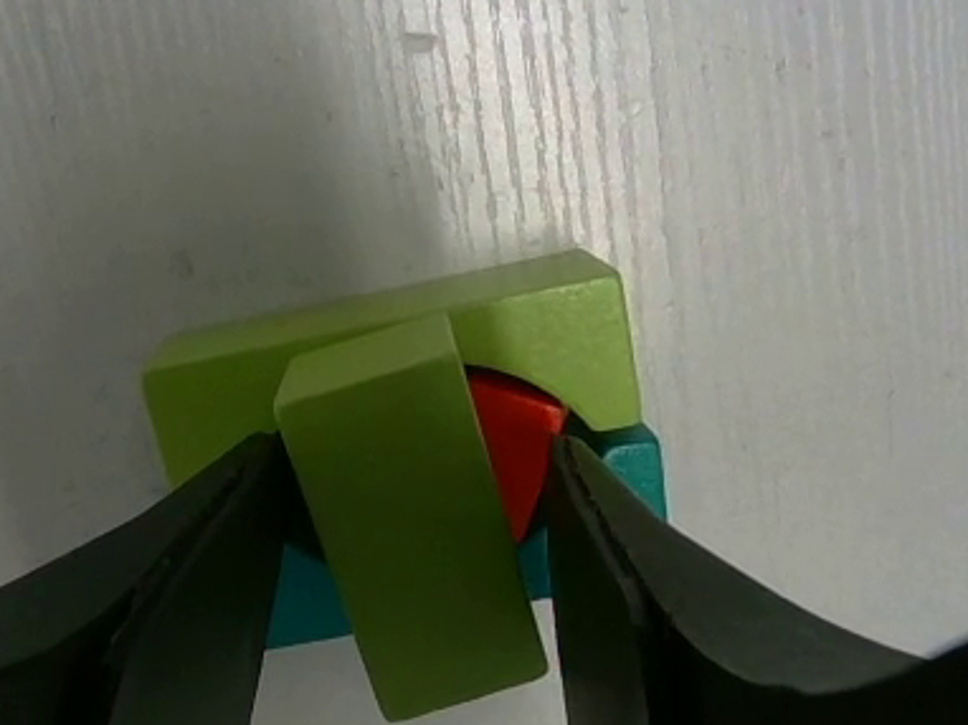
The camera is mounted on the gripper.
Does the long lime block located at (x=373, y=409) lie closer than 0.88 centimeters to the tips of the claw?

No.

